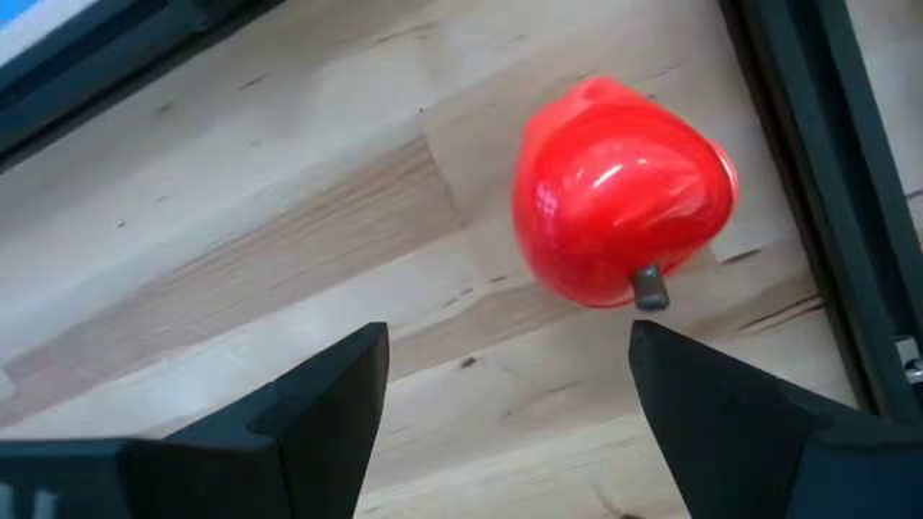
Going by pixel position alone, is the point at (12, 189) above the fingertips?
Yes.

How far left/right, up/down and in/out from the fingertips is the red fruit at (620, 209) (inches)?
Relative to the jaws and in their own frame, the red fruit at (620, 209) is 1.0 inches to the right, 1.1 inches up and 0.5 inches forward.

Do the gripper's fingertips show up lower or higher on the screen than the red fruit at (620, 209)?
The gripper's fingertips are lower in the shot.

